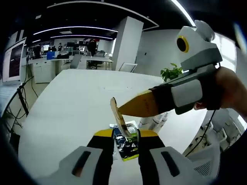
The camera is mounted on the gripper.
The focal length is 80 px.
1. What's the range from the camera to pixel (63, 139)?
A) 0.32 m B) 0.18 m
B)
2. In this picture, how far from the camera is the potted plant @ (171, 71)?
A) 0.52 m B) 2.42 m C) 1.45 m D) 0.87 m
D)
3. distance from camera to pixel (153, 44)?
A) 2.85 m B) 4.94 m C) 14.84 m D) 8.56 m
A)
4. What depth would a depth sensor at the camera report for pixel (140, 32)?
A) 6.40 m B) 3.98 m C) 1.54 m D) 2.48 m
D)
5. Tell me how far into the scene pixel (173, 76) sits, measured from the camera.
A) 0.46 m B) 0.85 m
B)
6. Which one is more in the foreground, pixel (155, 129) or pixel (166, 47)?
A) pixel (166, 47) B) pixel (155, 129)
B)
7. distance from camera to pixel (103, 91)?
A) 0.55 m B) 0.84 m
A)
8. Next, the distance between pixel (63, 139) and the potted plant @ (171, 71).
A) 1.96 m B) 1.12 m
B)
